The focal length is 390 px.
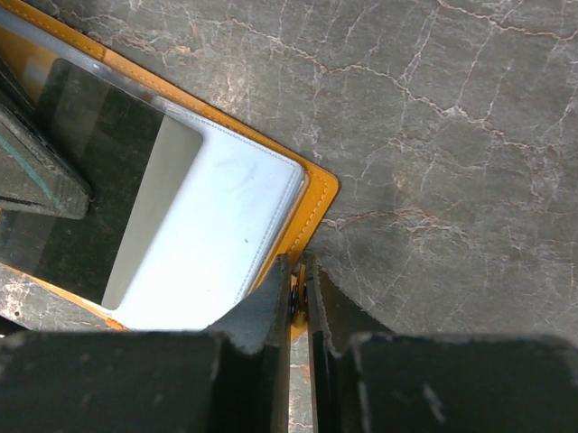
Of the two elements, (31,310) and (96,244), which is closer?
(96,244)

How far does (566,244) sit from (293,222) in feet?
0.333

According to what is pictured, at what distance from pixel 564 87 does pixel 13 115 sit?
0.184 m

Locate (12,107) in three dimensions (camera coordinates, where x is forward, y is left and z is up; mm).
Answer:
(129, 90, 35)

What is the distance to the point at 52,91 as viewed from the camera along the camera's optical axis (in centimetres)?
14.8

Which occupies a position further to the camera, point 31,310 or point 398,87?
point 31,310

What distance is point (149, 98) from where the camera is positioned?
14.7 centimetres

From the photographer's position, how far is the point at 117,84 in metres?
0.147

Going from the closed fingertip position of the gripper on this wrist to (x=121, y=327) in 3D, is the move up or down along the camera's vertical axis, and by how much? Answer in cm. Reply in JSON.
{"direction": "down", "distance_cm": 3.2}

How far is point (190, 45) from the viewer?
0.477 feet

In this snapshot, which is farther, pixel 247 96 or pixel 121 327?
pixel 121 327

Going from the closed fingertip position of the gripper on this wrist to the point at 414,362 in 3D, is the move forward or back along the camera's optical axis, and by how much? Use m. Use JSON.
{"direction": "back", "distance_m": 0.118}

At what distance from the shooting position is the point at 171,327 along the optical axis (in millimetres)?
165

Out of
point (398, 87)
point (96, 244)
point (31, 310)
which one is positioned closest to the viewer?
point (398, 87)

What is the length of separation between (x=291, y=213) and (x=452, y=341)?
118 mm

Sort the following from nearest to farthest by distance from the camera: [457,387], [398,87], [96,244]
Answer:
[457,387] < [398,87] < [96,244]

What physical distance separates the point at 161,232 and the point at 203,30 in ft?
0.255

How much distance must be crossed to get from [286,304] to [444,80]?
0.318ft

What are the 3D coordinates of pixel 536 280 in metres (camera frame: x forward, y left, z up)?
(0.143, -0.094, -0.024)

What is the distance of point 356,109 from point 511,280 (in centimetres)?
8.7

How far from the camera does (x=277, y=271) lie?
12.1 centimetres

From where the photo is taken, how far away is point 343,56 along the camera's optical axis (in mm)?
138

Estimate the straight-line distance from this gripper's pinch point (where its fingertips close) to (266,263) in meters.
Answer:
0.014

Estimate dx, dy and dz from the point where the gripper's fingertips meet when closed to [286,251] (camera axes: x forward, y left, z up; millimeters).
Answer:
(5, 5, 4)

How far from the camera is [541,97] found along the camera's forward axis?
0.429ft

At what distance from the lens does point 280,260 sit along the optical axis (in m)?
0.137

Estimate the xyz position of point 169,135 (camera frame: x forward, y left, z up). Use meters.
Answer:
(0.147, 0.044, 0.030)
